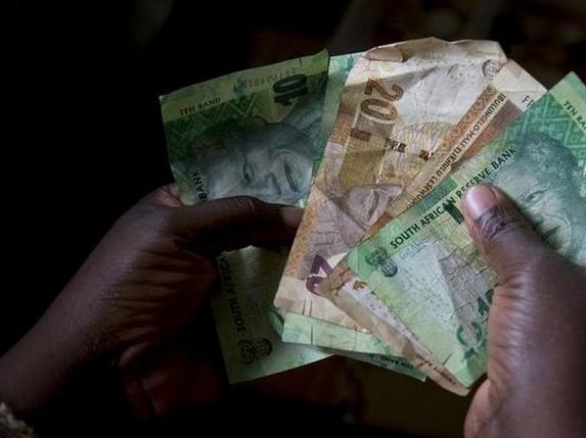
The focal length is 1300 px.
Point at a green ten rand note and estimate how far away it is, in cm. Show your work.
Pixel: (265, 167)
Edges: (246, 379), (259, 69)
Size in the image = sqrt((259 - 246)**2 + (379 - 69)**2) = 310 px
Real size ~ 13.1 cm
Distance from the camera = focal length * real size / size in the image = 1300 * 13.1 / 310 = 54.9 cm
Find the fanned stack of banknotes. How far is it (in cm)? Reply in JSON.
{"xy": [394, 198], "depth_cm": 54.5}
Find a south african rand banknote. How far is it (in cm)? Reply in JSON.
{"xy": [544, 187], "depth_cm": 52.5}
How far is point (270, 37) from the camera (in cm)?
72.1
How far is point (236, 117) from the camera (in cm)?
54.5
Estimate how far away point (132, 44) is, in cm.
64.6
